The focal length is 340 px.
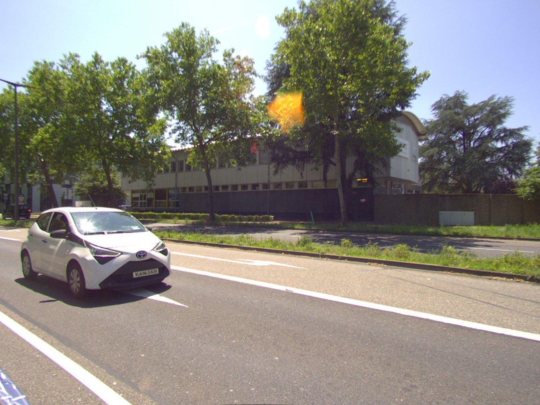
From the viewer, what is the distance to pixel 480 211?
1009 inches

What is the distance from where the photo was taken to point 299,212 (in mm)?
33113

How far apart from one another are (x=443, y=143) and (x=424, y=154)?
3881mm

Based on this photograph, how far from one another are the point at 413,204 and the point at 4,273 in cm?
2621

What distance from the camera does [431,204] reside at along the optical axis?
26.3 m

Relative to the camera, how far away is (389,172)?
27.6 meters

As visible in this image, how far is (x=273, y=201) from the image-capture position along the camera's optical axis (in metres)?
35.0

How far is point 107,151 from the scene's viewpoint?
107 feet

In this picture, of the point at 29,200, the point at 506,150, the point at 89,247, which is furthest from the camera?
the point at 29,200

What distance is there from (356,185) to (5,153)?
121 ft

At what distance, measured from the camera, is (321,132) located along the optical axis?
69.2 ft

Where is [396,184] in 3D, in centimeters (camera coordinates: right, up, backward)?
(1324, 179, -3589)

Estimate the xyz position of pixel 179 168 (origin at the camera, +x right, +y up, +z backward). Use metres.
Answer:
(-11.98, 4.37, -43.80)

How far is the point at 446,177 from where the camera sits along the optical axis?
47828mm

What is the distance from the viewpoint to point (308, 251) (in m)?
9.99

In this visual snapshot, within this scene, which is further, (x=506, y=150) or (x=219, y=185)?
(x=506, y=150)

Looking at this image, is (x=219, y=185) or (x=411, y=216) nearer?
(x=411, y=216)

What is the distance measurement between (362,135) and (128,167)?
22544 millimetres

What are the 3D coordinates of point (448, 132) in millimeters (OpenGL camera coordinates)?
(25701, 9793, -49440)

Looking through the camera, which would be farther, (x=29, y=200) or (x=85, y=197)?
(x=29, y=200)

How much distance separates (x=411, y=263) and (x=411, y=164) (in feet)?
84.1

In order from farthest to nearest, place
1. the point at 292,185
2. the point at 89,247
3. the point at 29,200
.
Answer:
the point at 29,200
the point at 292,185
the point at 89,247

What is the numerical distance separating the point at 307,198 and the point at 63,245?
27.9m
